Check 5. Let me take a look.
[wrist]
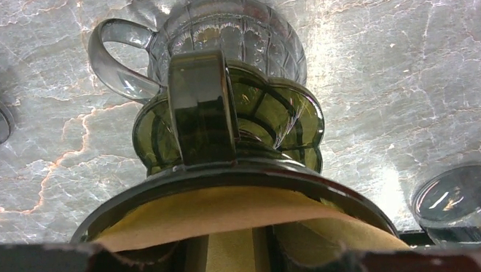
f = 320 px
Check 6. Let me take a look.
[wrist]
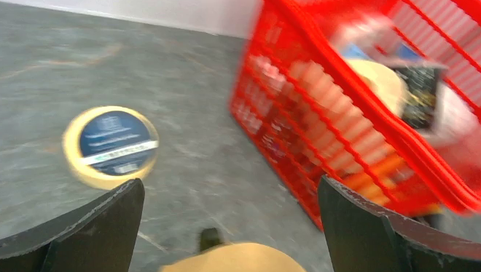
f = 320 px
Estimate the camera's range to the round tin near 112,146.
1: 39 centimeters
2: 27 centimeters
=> 1
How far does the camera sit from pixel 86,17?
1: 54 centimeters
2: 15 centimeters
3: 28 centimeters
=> 1
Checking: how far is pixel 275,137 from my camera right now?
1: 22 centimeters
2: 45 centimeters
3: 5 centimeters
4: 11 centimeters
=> 2
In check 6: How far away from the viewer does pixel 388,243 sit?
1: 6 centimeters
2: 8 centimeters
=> 2
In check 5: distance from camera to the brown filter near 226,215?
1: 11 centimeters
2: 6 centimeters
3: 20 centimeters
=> 2
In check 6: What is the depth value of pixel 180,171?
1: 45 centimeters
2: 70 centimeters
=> 1
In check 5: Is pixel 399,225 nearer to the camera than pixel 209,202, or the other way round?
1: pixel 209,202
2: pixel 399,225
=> 1
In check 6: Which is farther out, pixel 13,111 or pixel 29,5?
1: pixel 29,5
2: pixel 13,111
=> 1
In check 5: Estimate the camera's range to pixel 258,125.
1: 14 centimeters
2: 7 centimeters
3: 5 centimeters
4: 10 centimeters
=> 1
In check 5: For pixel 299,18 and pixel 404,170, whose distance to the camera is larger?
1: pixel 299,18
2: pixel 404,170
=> 2
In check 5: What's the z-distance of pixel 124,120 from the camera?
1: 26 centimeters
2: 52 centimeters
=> 1
